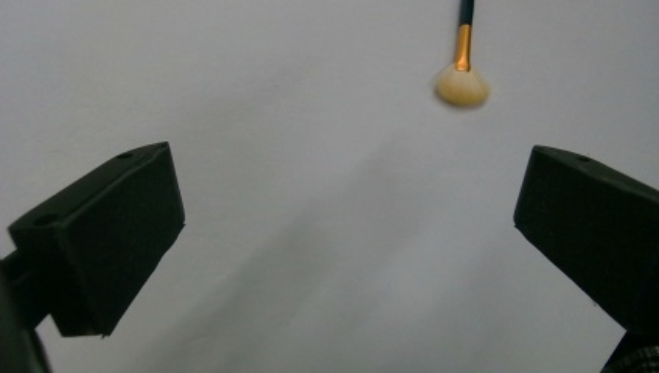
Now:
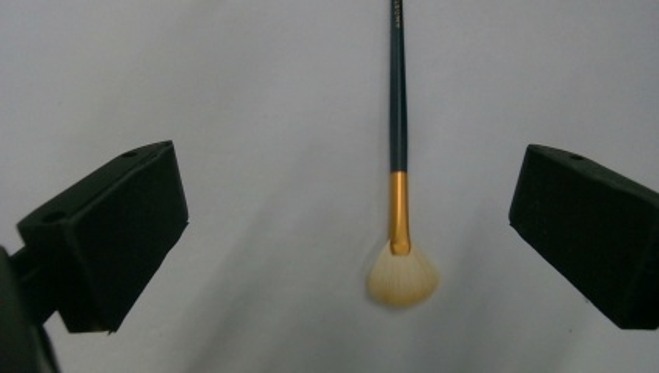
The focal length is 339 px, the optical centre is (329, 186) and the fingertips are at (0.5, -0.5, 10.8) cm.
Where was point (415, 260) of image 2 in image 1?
[474, 77]
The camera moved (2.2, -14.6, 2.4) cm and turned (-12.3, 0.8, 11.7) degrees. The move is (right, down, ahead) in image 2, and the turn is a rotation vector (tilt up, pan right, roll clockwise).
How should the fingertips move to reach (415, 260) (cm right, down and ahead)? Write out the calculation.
In image 1: (474, 77)
Lens distortion: small
Corrected for the turn = (474, 77) rotated by (12.3, -0.8, -11.7) degrees = (449, -40)
Parallax in y = -40 - 260 = -300 px
Pixels from centre = -40 - 186 = -226 px
Depth = (focal length * move down - pixels from centre * move ahead) / parallax = (339 * (-14.6) - (-226) * 2.4) / (-300) = (-4949.4 - (-542.4)) / (-300) = -4407 / (-300) = 14.7 cm
Right of the camera = (x - centre x) * depth / focal length = (415 - 329) * 14.7 / 339 = 3.7 cm
Down from the camera = (y - centre y) * depth / focal length = (260 - 186) * 14.7 / 339 = 3.2 cm
Offset = (right, down, depth) - fingertips = (3.7, 3.2, 14.7) - (0.5, -0.5, 10.8) = (3.2, 3.7, 3.9) cm
Would closing now pinch that exact spot? no
